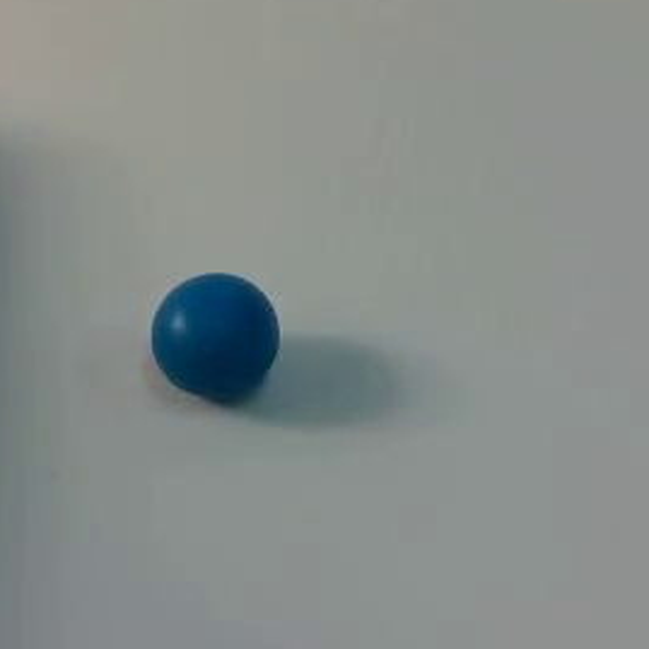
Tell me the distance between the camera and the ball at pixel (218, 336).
approx. 0.490 m
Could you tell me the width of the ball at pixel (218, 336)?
approx. 0.044 m
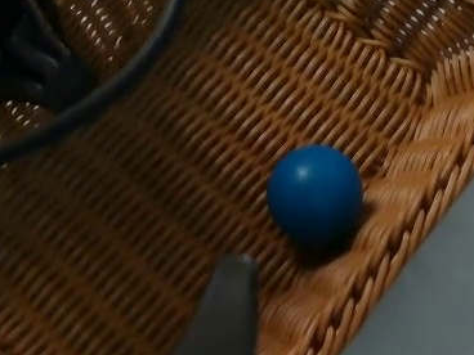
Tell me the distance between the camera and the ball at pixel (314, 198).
approx. 0.339 m
